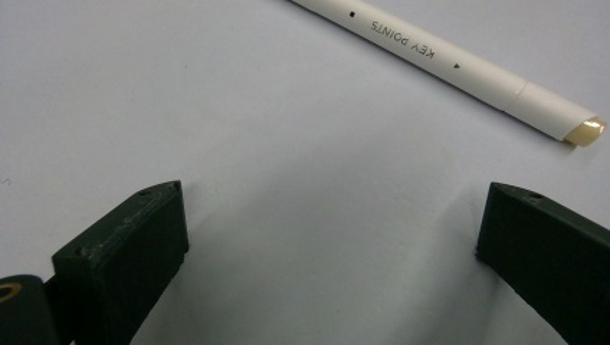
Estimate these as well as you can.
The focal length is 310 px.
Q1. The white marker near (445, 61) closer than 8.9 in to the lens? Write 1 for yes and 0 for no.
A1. 1

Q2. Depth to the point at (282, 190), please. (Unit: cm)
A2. Around 10.7 cm.

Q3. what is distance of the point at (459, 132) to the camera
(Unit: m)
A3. Around 0.117 m.

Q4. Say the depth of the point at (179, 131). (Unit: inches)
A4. Around 4.6 in.

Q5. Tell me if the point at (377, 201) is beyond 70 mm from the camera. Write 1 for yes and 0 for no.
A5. 1

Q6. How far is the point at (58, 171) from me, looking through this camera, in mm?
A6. Around 111 mm.

